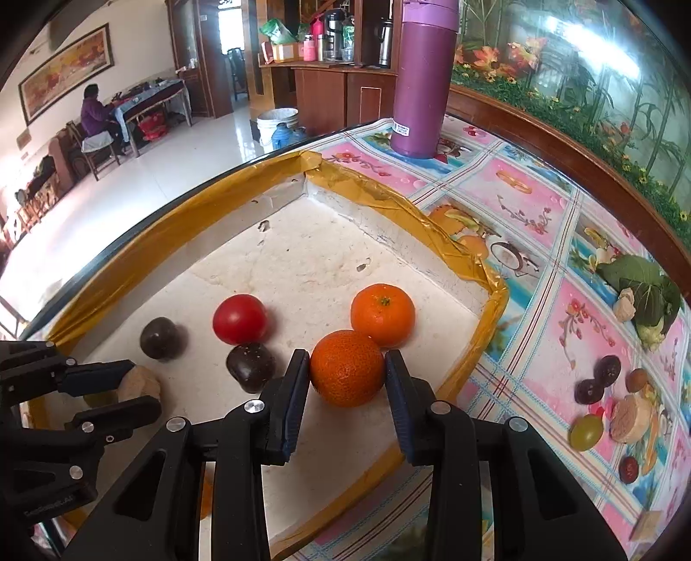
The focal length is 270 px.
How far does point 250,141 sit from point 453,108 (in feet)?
6.014

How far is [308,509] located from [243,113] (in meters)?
3.676

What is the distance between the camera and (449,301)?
16.2 cm

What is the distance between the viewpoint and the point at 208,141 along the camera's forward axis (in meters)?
2.159

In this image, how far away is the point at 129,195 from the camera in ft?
5.487

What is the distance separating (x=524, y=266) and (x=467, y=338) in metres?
0.103

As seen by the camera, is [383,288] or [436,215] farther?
[436,215]

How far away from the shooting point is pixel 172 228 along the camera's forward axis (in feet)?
0.500

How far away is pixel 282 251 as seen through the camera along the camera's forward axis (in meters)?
0.188

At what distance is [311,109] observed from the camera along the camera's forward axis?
127.5 centimetres

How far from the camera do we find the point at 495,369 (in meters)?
0.139

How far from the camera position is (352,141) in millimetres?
300

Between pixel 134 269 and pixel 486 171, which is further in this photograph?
pixel 486 171

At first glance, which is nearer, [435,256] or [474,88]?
[435,256]

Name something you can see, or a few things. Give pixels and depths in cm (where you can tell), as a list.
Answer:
- loose orange [382, 315]: 13.0 cm
- table [540, 242]: 20.9 cm
- purple flask [426, 78]: 21.1 cm
- small brown fruit [636, 380]
- green grape-like fruit [586, 426]
- red tomato-like fruit [240, 319]: 13.2 cm

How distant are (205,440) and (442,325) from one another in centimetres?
13.9

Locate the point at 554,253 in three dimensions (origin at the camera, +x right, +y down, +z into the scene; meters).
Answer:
(0.210, -0.035, 0.201)

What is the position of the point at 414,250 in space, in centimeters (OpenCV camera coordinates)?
(4.7, -2.5, 17.1)
